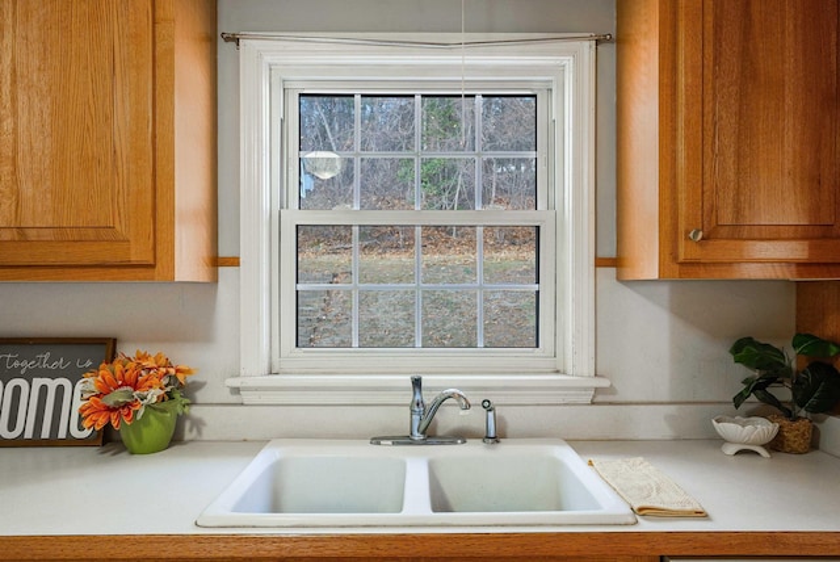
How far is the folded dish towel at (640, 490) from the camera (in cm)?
133.5
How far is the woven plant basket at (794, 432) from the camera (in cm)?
167.6
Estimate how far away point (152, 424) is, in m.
1.650
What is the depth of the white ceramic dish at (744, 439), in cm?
165.7
